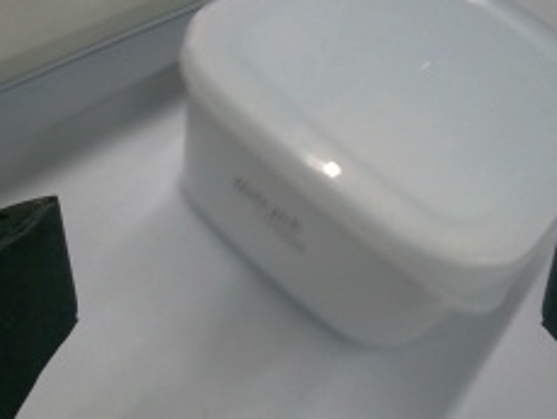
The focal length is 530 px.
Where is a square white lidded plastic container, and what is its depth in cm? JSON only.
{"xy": [391, 148], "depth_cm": 13.5}
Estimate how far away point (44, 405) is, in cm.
14.2
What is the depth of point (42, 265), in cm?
8.5
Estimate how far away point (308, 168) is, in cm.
12.7
